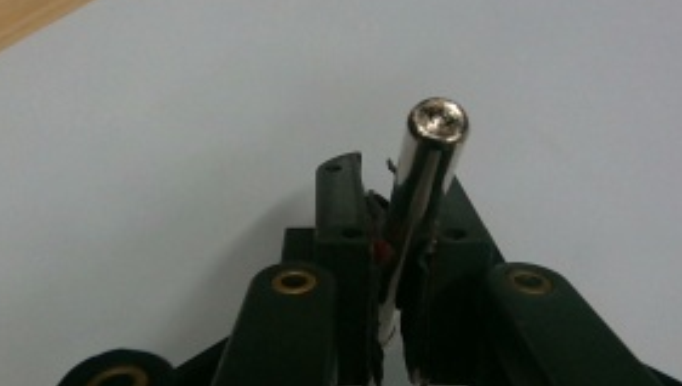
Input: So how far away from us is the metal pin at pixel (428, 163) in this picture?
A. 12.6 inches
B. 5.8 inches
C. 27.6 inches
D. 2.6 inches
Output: D. 2.6 inches
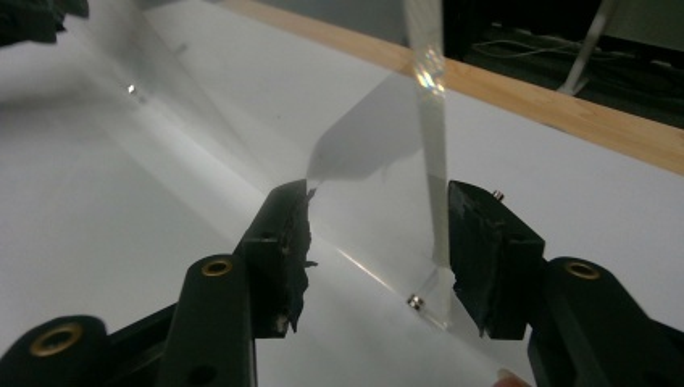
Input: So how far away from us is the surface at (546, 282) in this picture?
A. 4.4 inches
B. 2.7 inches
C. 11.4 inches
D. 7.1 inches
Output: B. 2.7 inches
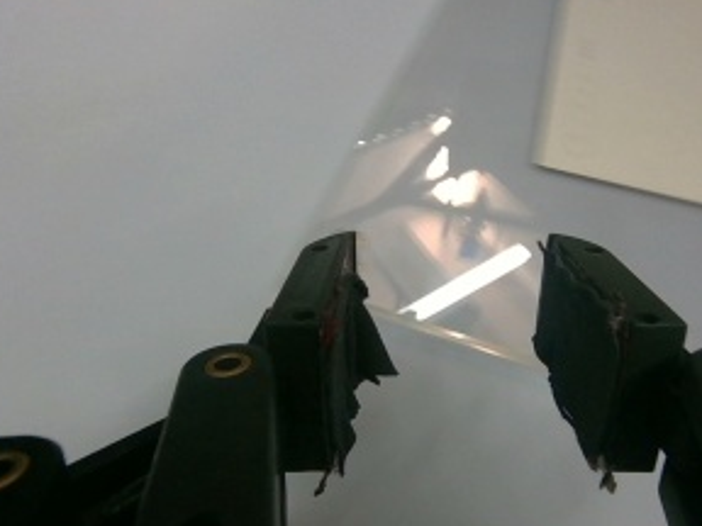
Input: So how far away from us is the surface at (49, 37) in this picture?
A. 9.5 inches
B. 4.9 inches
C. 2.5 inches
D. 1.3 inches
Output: A. 9.5 inches
